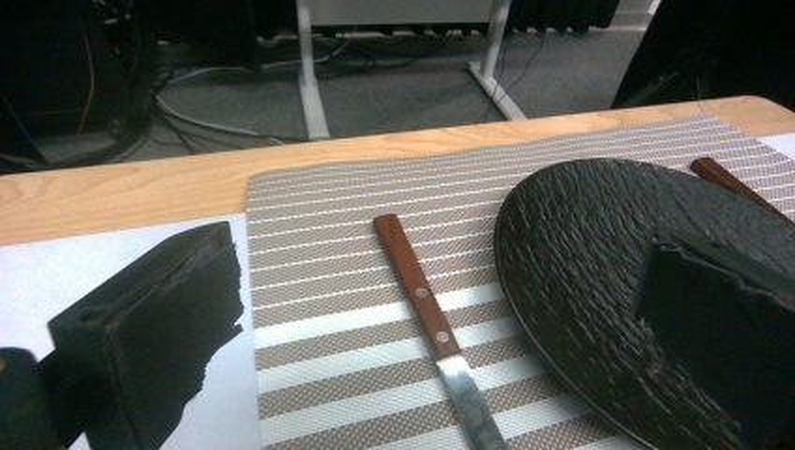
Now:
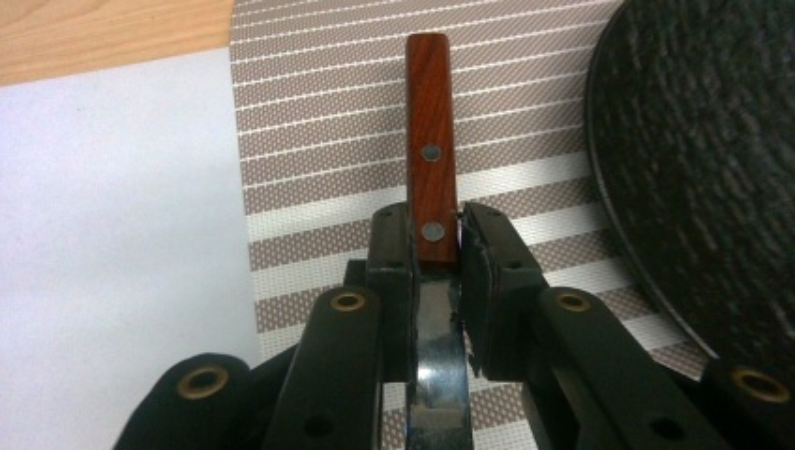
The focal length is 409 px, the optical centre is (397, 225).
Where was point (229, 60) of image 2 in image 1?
[245, 221]
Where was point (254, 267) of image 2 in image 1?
[258, 367]
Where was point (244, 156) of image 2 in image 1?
[254, 286]
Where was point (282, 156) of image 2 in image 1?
[283, 286]
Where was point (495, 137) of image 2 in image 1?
[439, 273]
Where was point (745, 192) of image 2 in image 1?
[609, 304]
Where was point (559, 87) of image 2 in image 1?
[475, 240]
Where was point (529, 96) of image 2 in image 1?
[459, 246]
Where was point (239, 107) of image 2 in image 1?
[251, 253]
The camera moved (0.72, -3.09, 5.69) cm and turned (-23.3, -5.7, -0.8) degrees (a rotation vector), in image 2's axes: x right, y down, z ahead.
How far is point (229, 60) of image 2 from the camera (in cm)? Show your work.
In image 1: (245, 221)
Lens distortion: small
Corrected for the turn = (245, 221) rotated by (23.3, 5.7, 0.8) degrees = (280, 45)
Shift in x = 280 − 229 = 51 px
Pixels from centre = 280 − 397 = -117 px
Depth = (focal length × move right − pixels from centre × move ahead) / shift = (409 × 0.72 − (-117) × 5.69) / 51 = (294.48 − (-665.73)) / 51 = 960.21 / 51 = 18.8 cm
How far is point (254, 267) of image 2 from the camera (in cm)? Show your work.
In image 1: (258, 367)
Lens distortion: small
Corrected for the turn = (258, 367) rotated by (23.3, 5.7, 0.8) degrees = (308, 192)
Shift in y = 192 − 267 = -75 px
Pixels from centre = 192 − 225 = -33 px
Depth = (focal length × move down − pixels from centre × move ahead) / shift = (409 × (-3.09) − (-33) × 5.69) / (-75) = (-1263.81 − (-187.77)) / (-75) = -1076.04 / (-75) = 14.3 cm
